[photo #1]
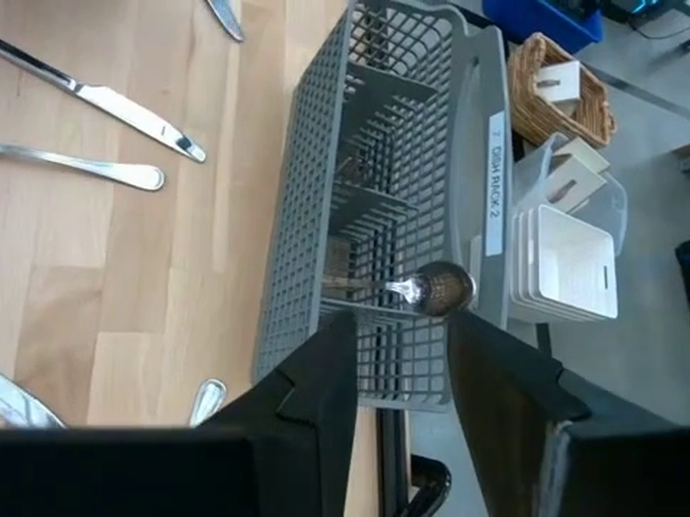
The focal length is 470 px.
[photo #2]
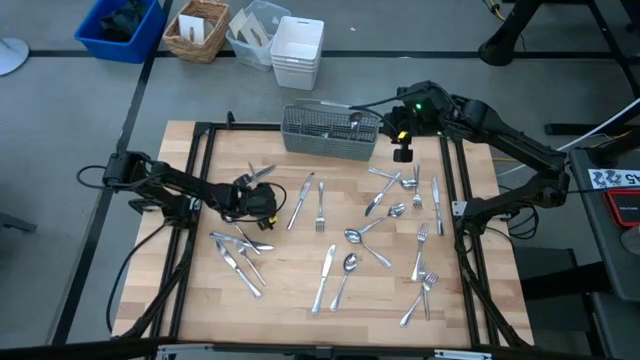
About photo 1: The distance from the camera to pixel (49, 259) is 0.347 metres.
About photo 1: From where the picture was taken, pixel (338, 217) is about 0.404 metres away.
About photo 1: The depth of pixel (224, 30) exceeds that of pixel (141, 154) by 0.067 metres.
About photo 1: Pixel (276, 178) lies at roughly 0.454 metres from the camera.
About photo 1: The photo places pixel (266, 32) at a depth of 0.487 metres.
